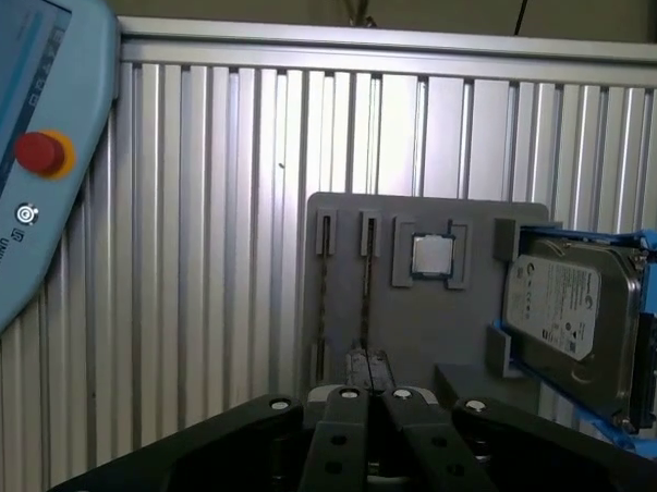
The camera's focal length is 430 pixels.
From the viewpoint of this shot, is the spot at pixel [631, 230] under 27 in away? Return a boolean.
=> True
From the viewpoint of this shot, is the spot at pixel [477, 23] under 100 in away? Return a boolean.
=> True
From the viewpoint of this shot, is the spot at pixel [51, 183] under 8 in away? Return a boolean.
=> False
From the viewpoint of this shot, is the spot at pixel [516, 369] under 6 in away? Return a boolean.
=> False
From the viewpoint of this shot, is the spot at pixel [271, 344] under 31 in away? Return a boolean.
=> True
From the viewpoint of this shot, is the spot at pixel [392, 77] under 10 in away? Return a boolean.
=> False
